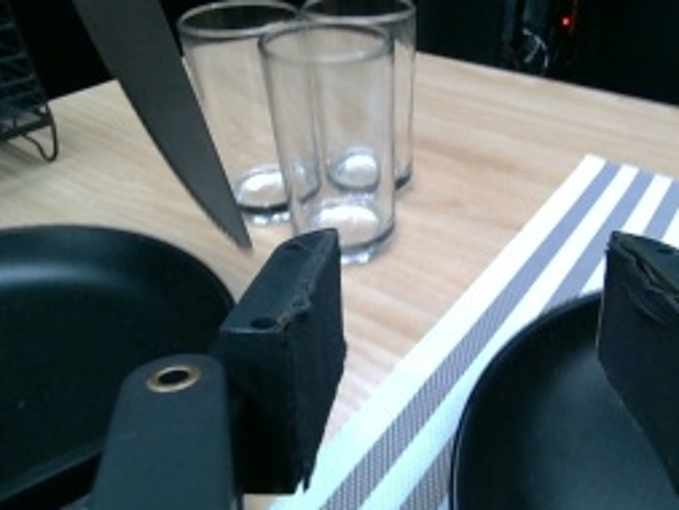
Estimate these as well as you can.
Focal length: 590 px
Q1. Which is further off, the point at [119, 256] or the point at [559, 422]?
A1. The point at [119, 256].

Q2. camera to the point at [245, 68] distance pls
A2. 29.5 cm.

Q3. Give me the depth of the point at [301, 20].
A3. 30.4 cm.

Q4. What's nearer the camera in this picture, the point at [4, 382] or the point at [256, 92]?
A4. The point at [4, 382].

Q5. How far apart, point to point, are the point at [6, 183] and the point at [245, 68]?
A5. 21.2 cm.

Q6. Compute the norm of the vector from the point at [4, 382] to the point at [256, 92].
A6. 16.8 cm.

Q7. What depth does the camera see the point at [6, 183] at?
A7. 41.5 cm.

